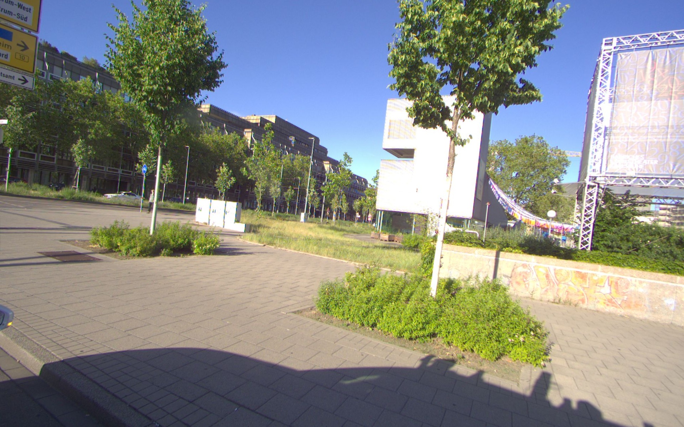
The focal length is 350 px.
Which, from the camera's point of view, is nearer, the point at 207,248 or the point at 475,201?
the point at 207,248

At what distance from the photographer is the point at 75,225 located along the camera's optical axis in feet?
41.0

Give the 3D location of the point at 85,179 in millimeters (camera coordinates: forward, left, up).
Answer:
(61086, 44810, 7283)

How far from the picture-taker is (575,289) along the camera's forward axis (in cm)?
753

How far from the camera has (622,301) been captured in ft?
23.4

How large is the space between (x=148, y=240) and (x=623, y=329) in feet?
30.7

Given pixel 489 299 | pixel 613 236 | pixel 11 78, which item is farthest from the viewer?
pixel 613 236

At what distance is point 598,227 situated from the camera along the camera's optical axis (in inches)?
561

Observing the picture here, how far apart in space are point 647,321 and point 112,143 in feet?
211

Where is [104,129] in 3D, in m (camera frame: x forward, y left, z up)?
(51.09, 34.79, 13.06)

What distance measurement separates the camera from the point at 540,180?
63426 millimetres

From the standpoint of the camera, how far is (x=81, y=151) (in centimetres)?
3721

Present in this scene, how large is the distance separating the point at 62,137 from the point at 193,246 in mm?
61610

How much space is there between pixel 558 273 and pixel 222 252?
26.9 ft

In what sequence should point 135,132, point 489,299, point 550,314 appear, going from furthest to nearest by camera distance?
point 135,132
point 550,314
point 489,299

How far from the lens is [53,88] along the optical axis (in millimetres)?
47181

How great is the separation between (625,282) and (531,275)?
168 cm

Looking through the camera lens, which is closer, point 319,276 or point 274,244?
point 319,276

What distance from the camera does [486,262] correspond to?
27.7ft

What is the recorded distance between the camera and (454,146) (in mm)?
5281

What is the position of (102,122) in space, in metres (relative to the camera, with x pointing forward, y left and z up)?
(51.51, 35.35, 14.21)

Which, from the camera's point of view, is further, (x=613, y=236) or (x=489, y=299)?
(x=613, y=236)

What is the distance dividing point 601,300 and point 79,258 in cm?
1047
